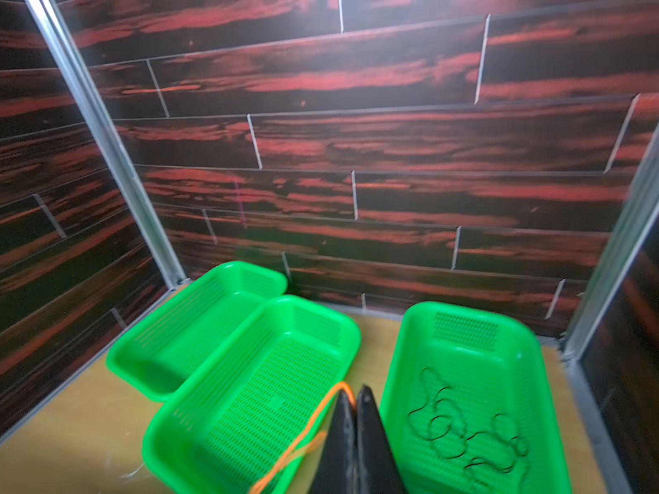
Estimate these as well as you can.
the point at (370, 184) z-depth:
23.3 inches
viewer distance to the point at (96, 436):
23.8 inches
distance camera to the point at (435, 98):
18.3 inches
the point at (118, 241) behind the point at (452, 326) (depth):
10.3 inches
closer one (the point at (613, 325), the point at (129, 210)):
the point at (613, 325)
